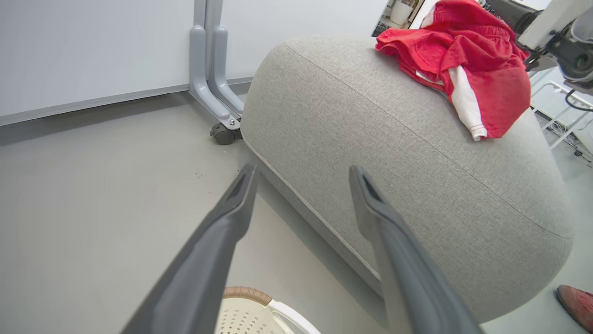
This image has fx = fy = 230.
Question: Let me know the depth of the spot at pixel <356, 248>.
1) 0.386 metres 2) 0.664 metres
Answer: 1) 0.386 metres

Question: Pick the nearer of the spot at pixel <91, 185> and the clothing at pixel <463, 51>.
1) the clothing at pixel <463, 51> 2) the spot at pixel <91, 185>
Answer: 1) the clothing at pixel <463, 51>

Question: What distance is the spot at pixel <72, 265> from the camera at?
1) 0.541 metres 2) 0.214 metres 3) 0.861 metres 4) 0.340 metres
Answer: 4) 0.340 metres

